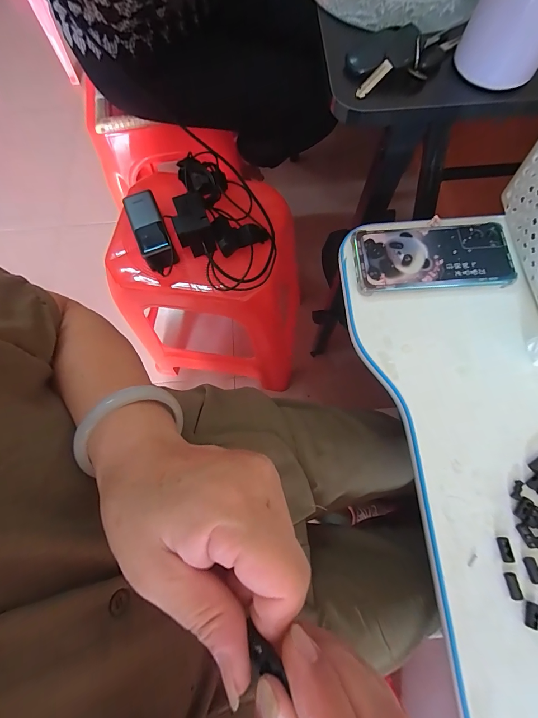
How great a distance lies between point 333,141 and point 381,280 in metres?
1.191

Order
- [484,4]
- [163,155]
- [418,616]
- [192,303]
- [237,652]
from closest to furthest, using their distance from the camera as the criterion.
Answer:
[237,652] < [484,4] < [418,616] < [192,303] < [163,155]

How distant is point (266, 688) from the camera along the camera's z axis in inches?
4.48

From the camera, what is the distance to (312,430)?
407mm

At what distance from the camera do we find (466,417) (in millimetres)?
322

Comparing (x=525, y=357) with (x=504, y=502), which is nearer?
(x=504, y=502)

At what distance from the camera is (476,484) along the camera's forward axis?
0.300m

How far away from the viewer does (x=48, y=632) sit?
16.3 centimetres

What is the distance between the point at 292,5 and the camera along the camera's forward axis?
1.835ft

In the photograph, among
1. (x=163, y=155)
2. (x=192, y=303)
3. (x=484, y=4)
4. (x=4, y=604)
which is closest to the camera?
(x=4, y=604)

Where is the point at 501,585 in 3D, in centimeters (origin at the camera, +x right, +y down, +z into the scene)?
(19.3, 18.8, 27.3)

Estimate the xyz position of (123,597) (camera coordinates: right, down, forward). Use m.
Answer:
(-0.089, 0.146, 0.201)

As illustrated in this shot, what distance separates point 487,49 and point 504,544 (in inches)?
17.06

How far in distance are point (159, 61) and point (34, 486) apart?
28.71 inches

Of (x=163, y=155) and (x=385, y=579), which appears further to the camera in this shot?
(x=163, y=155)

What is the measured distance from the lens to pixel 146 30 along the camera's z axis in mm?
517

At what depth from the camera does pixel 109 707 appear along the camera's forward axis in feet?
0.602

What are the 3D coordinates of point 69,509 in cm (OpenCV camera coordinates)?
(-11.7, 8.8, 19.3)

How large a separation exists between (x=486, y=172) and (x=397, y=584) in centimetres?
56.1

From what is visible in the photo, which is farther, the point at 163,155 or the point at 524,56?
the point at 163,155

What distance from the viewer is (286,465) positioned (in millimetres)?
380

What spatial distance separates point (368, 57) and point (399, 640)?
60.1 centimetres

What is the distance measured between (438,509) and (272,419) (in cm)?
18.9
